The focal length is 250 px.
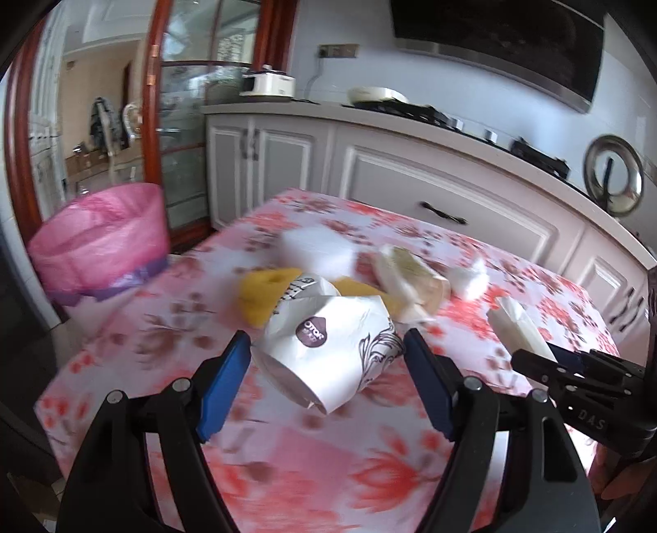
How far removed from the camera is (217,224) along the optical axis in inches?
51.23

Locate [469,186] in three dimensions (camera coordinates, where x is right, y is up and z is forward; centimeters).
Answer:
(34.1, 20.2, 52.1)

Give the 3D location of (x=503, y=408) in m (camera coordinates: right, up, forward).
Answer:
(0.059, -0.047, 0.060)

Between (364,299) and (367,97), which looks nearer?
(364,299)

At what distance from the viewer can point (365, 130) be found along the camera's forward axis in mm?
608

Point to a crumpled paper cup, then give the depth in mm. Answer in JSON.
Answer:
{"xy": [329, 349], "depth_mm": 94}

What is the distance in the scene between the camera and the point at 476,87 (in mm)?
737

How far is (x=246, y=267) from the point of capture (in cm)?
30.3

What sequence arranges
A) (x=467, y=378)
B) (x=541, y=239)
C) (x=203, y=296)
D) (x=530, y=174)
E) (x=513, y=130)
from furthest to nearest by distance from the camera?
(x=513, y=130), (x=541, y=239), (x=530, y=174), (x=203, y=296), (x=467, y=378)

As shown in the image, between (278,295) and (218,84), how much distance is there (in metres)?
1.474

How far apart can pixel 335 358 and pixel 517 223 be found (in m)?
0.610

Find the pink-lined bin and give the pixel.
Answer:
(103, 245)

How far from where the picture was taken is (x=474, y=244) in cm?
44.8

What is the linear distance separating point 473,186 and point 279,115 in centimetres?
65.0

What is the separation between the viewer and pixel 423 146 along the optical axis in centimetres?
53.9

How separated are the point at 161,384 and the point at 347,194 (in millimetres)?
692

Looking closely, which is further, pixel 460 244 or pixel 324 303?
pixel 460 244

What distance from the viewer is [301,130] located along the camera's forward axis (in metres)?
0.726

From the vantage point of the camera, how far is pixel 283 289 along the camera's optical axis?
0.765ft
